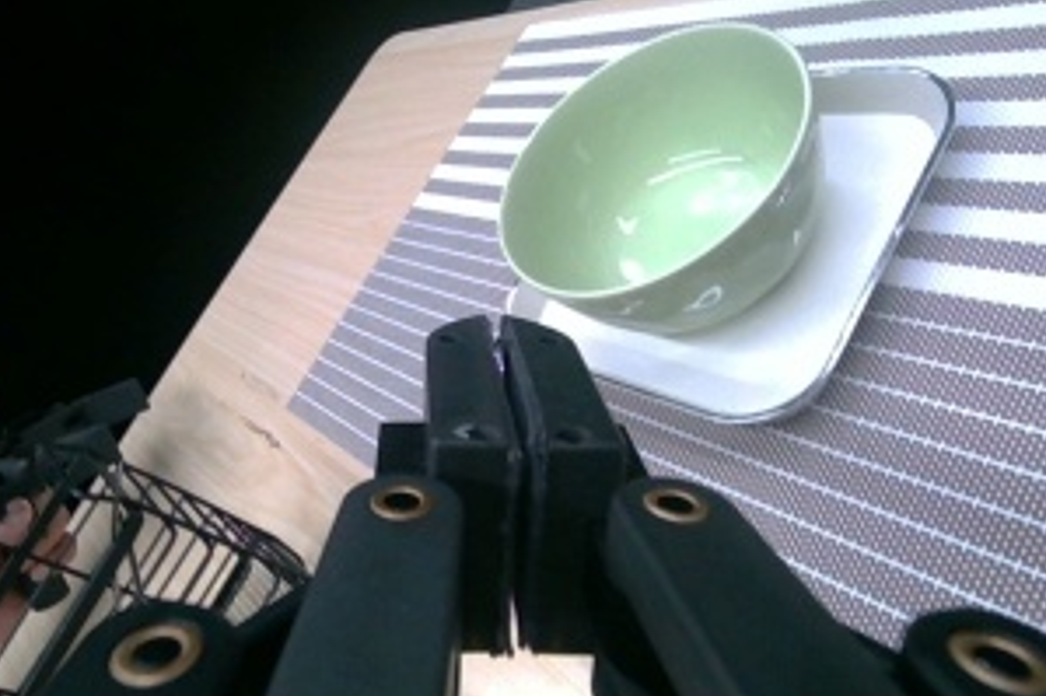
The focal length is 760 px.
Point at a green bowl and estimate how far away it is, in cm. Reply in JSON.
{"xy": [655, 208], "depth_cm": 32.8}
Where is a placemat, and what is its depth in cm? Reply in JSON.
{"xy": [949, 487], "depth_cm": 21.8}
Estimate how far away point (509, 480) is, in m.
0.08
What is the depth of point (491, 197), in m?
0.44
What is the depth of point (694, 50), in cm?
29.4
